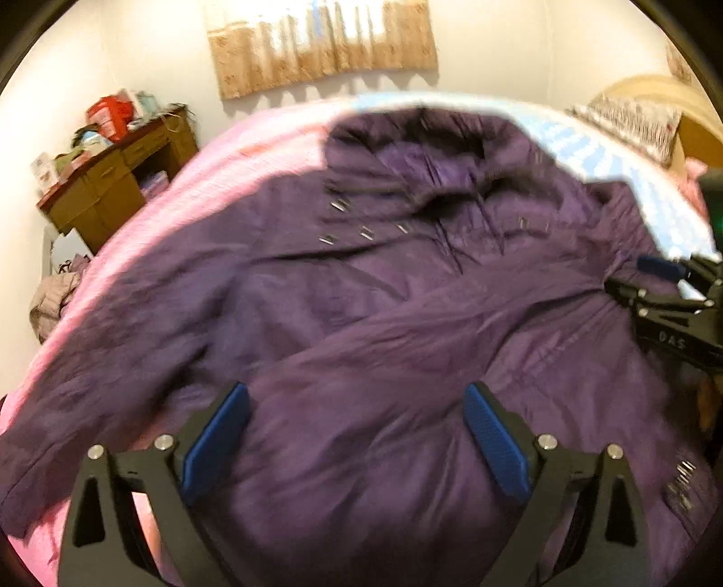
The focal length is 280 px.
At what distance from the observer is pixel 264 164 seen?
0.358 m

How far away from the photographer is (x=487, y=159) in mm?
225

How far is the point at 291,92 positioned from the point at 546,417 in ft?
6.706

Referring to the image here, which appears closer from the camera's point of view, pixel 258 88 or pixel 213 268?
pixel 213 268

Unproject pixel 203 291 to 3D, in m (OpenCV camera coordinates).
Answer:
(-0.095, -0.010, 0.155)

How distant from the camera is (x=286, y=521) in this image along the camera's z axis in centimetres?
7.8

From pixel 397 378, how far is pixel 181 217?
31.8cm

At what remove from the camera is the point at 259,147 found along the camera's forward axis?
16.79 inches

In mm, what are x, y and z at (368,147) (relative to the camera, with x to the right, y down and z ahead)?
(16, -170, 262)

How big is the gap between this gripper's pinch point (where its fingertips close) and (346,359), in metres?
0.010

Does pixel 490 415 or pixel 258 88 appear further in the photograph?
pixel 258 88

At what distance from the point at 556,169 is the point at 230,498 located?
402 mm

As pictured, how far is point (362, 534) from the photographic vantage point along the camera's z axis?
0.078 meters

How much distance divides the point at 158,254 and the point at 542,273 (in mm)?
278

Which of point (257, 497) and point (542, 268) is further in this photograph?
point (542, 268)

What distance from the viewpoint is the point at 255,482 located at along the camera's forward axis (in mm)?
87

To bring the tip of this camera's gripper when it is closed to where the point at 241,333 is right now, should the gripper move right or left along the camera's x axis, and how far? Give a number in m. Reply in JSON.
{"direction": "left", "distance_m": 0.061}

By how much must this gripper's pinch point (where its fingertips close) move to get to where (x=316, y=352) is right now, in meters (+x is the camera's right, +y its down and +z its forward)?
(-0.018, -0.012, 0.002)

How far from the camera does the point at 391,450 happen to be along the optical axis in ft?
0.339

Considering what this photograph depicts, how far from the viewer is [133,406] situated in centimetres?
11.4

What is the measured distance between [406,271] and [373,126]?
8.05 inches

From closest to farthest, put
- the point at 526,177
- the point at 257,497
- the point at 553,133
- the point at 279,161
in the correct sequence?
1. the point at 257,497
2. the point at 526,177
3. the point at 279,161
4. the point at 553,133

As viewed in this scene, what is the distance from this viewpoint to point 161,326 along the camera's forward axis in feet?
0.456

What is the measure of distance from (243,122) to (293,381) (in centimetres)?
87.9

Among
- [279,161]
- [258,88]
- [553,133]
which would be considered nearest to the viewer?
[279,161]

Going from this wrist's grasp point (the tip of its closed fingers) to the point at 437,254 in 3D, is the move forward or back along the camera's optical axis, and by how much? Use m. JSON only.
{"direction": "forward", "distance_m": 0.048}

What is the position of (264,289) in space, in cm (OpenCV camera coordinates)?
(-5.3, -1.0, 15.9)
